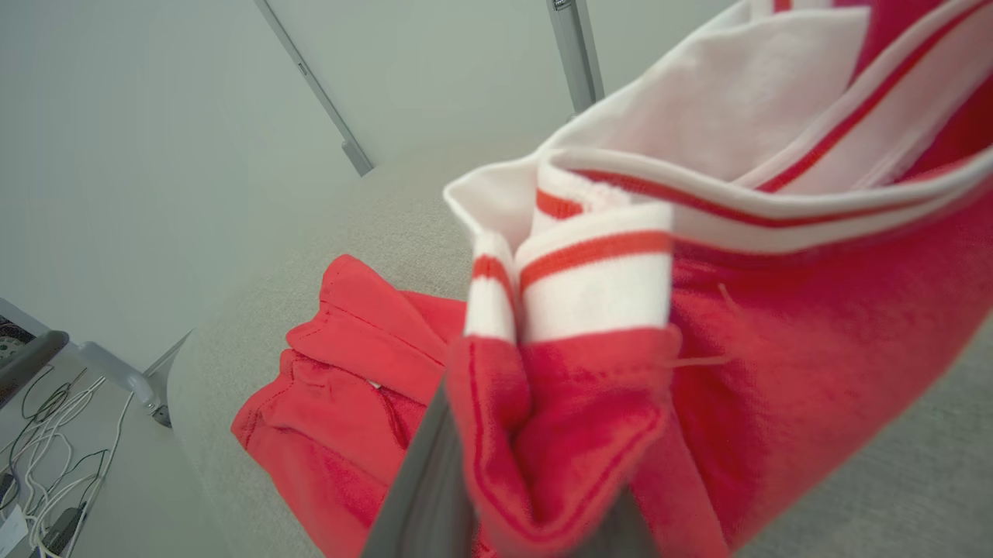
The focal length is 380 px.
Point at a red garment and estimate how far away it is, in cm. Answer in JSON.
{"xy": [322, 427], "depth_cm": 21.1}
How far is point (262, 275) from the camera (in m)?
0.475
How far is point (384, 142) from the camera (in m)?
1.165
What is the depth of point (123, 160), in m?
0.845
